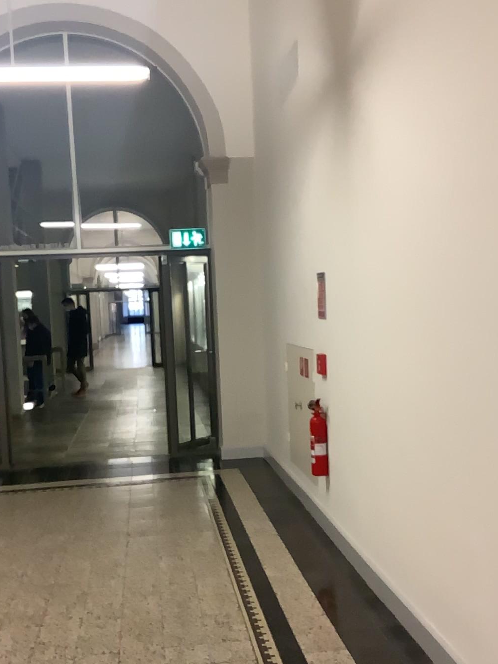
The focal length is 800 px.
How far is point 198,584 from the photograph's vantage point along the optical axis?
14.2ft

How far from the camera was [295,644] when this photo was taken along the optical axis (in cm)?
353

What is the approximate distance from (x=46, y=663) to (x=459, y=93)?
2879mm

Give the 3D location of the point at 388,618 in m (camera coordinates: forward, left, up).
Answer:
(3.82, -0.67, -1.38)

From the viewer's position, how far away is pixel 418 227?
11.2ft

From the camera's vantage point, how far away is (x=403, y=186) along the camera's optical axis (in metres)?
3.54

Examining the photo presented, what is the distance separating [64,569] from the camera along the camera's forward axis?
463 cm

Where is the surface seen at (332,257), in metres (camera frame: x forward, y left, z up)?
(4.77, -0.50, 0.44)

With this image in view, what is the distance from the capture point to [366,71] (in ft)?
13.1

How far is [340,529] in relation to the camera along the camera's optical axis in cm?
494

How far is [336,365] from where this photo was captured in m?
4.83

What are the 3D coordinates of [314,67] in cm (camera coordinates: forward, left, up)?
(496, -40, 162)

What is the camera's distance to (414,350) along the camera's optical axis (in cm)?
353

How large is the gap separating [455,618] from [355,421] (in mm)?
1537
